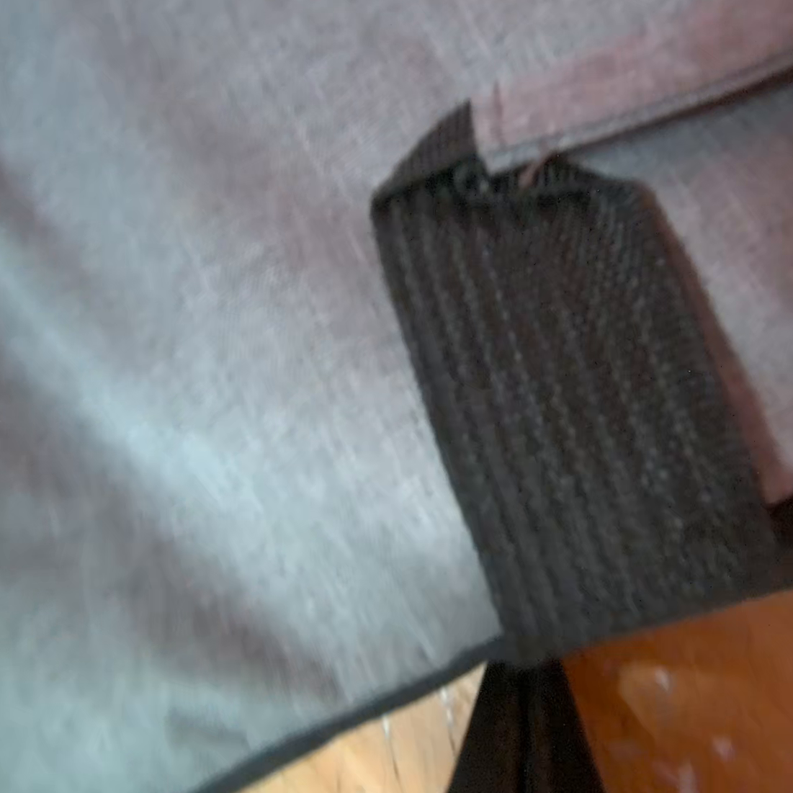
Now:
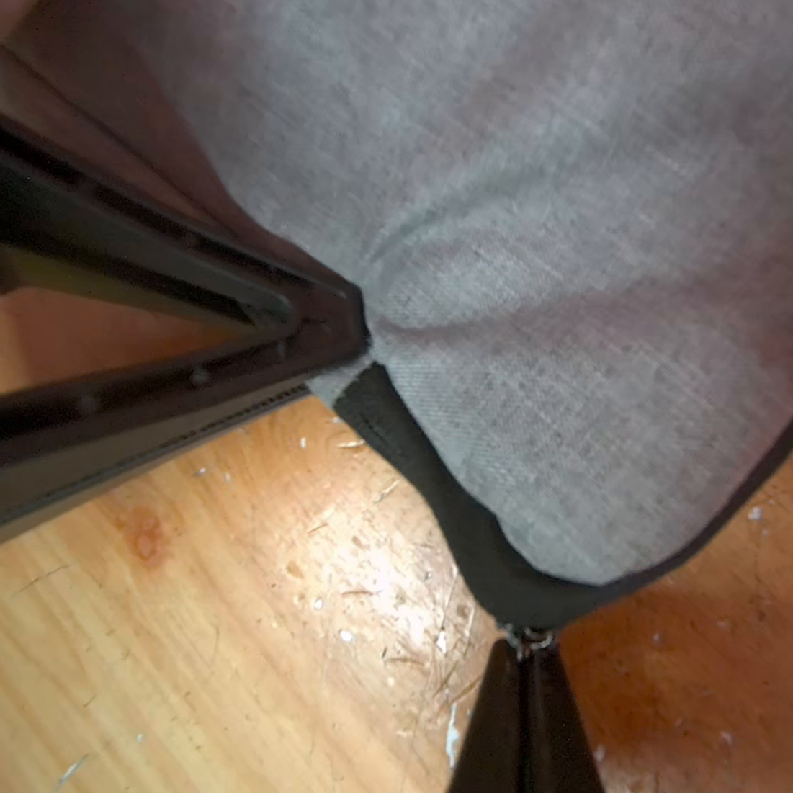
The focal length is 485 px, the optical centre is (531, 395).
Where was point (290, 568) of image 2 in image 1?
hidden
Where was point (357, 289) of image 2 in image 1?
moved
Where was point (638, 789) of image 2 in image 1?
hidden
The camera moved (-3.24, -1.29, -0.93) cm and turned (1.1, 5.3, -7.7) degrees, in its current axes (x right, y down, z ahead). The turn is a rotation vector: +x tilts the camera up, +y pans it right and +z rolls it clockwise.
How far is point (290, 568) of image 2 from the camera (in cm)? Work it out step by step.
In image 1: hidden, so can't triangulate
Depth ≈ 12.1 cm
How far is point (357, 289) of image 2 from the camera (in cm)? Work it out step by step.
In image 1: it moved, so can't triangulate
Depth ≈ 9.8 cm
